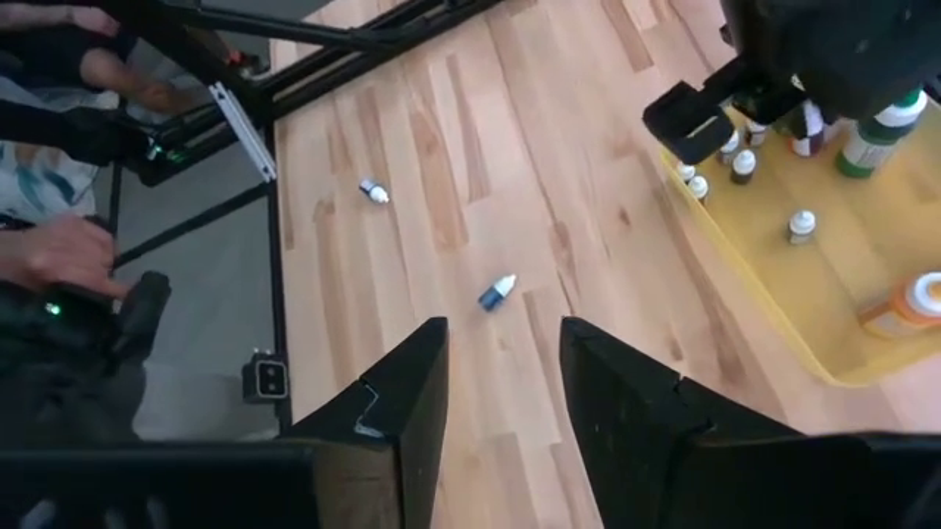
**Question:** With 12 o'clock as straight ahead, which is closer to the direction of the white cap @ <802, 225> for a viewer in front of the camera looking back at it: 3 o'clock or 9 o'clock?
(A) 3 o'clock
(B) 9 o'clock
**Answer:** B

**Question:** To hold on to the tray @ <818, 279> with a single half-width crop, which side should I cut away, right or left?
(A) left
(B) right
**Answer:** A

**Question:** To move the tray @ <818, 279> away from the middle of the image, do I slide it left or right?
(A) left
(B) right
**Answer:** B

